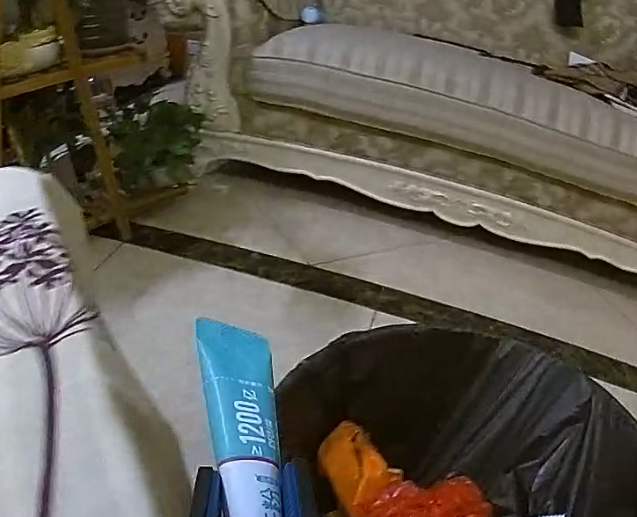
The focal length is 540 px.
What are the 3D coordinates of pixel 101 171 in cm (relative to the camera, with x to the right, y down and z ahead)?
(-53.6, -23.5, 127.6)

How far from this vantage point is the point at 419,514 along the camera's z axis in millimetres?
304

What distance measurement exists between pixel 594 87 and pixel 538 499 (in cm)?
140.7

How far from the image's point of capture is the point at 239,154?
1.583m

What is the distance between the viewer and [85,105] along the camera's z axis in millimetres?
1134

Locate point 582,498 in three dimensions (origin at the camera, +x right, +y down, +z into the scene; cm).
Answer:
(18.3, 15.1, 30.6)

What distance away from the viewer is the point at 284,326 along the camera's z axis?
1.174 metres

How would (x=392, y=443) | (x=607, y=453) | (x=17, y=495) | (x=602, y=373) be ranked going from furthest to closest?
(x=602, y=373) > (x=392, y=443) > (x=607, y=453) > (x=17, y=495)

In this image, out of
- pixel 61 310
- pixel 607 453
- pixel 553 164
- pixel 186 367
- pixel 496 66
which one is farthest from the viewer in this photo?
pixel 496 66

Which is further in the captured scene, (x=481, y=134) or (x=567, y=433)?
(x=481, y=134)

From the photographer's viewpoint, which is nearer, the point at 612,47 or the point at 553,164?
the point at 553,164

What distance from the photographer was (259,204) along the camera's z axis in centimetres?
159.4

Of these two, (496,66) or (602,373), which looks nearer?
(602,373)

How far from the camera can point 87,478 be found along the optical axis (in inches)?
6.13

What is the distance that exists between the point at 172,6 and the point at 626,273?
1598mm

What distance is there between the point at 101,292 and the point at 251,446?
1179mm

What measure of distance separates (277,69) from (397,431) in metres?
1.226

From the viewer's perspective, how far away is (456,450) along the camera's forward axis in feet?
1.180

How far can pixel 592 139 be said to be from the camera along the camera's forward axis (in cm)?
125.0

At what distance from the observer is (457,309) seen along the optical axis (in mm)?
1305

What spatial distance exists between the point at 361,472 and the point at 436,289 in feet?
3.526

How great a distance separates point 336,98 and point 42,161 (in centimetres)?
77.4

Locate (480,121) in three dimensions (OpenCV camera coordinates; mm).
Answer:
(418, -359, 1317)
